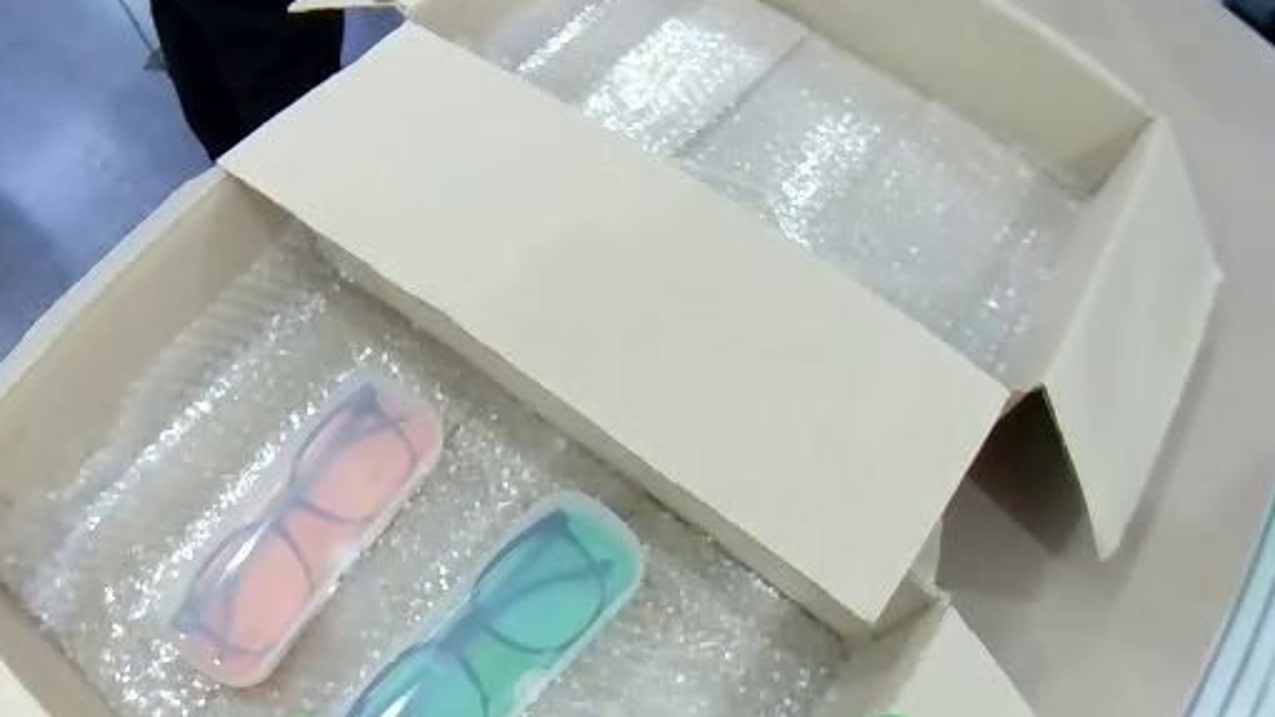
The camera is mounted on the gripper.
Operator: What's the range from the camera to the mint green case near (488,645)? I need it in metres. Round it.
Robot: around 0.38 m
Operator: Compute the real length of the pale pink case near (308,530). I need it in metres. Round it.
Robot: around 0.17 m
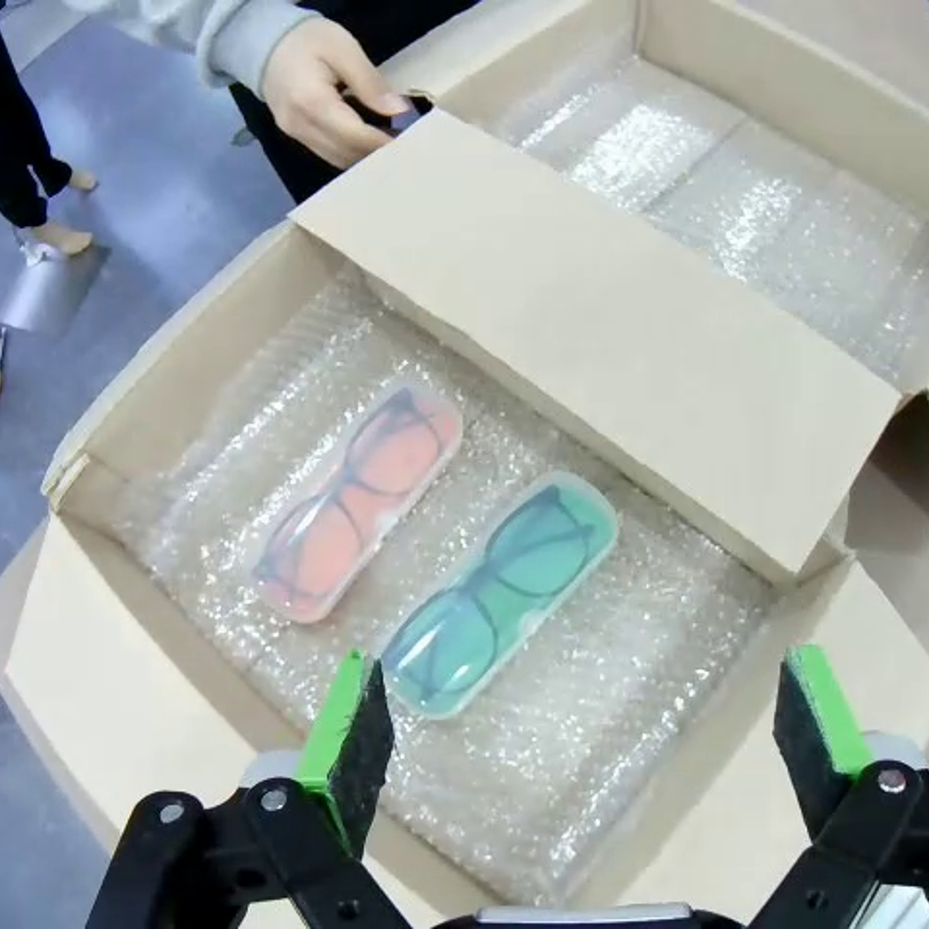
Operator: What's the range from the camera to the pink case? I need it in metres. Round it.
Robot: around 0.43 m
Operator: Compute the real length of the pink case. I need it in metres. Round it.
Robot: around 0.17 m
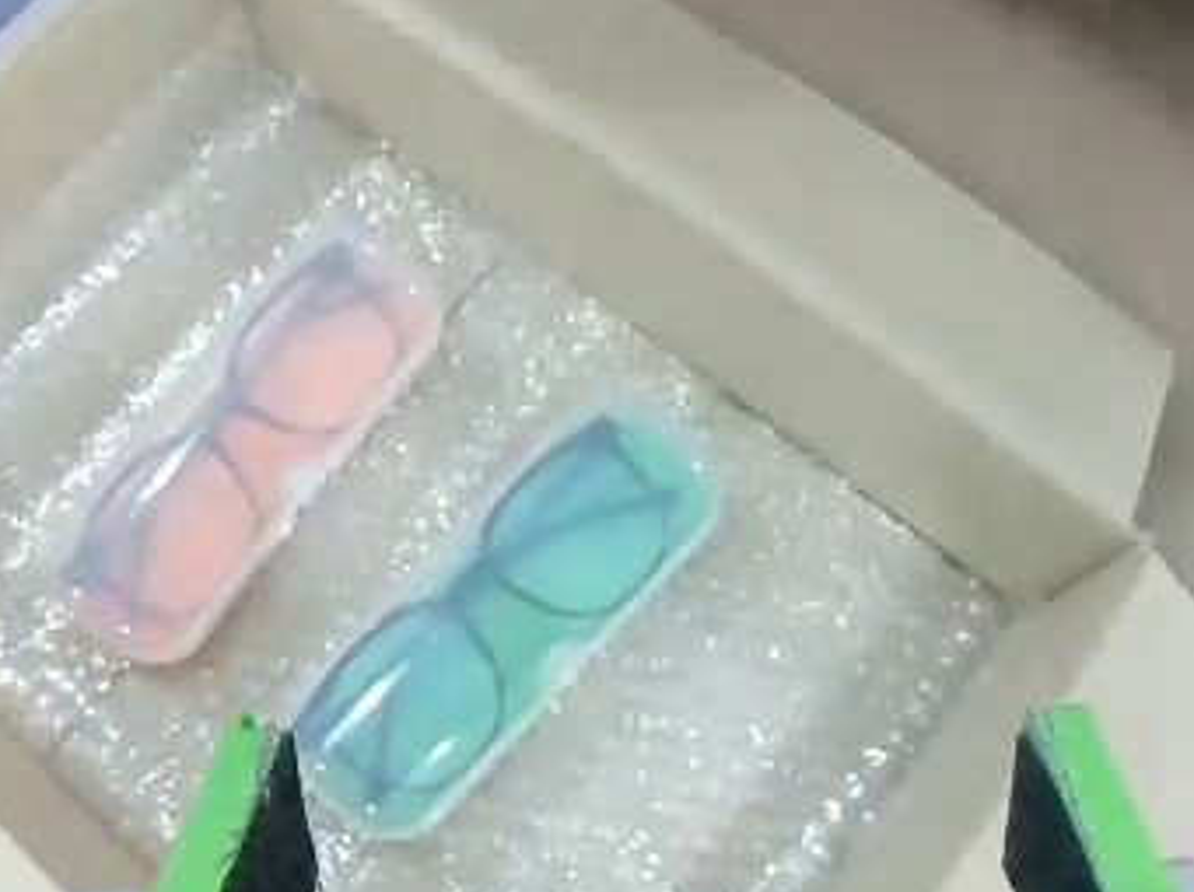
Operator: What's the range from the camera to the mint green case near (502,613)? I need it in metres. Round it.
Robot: around 0.38 m
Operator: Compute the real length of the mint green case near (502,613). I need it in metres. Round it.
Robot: around 0.16 m
